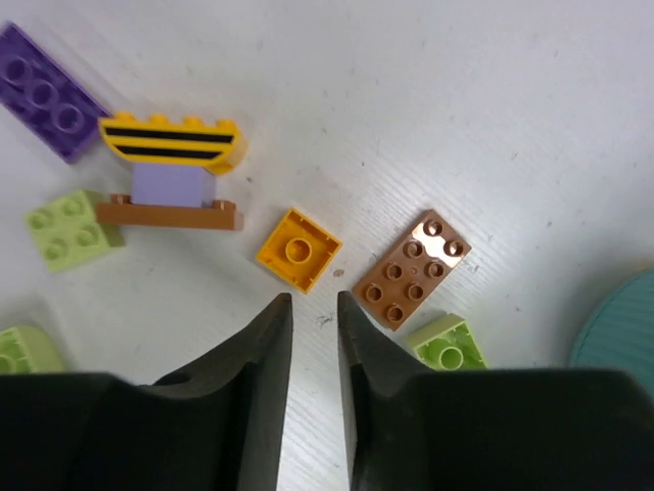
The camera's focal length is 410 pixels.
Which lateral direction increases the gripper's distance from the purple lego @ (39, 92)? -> Right
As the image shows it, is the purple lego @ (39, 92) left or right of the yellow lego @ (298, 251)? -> Left
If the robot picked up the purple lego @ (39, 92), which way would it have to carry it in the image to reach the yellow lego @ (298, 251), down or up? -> Down
